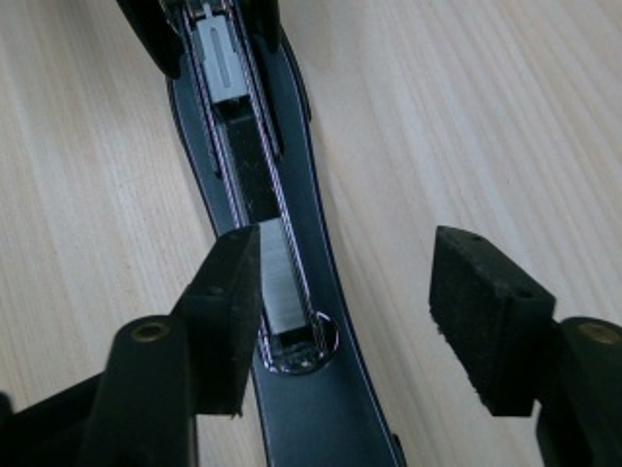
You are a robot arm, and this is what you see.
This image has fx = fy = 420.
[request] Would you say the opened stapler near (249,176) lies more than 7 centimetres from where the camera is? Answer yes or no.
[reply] yes
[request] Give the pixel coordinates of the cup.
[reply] cup not found
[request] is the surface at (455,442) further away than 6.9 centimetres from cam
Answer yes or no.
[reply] yes
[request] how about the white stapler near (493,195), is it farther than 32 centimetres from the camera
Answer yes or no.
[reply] white stapler not found
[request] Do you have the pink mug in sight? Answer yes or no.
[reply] no
